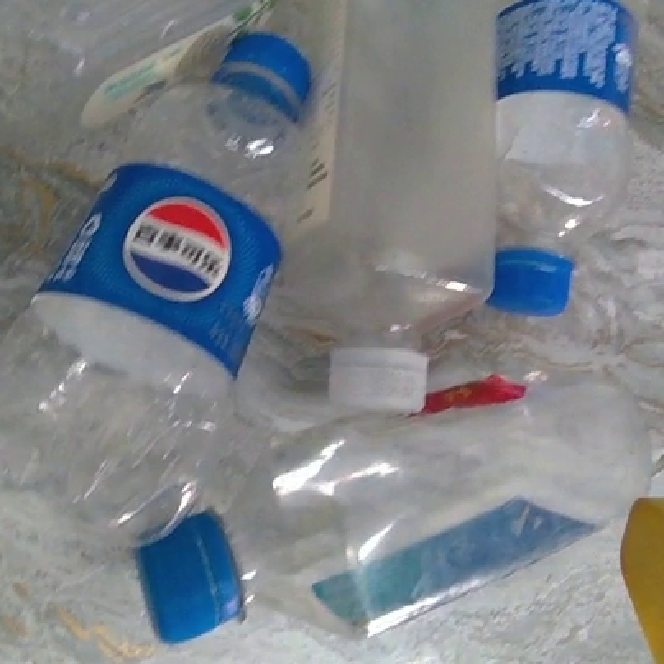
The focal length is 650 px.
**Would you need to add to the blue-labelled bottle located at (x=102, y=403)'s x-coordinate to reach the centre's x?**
yes

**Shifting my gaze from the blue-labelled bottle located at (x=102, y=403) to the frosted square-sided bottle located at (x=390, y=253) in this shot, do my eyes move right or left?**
right

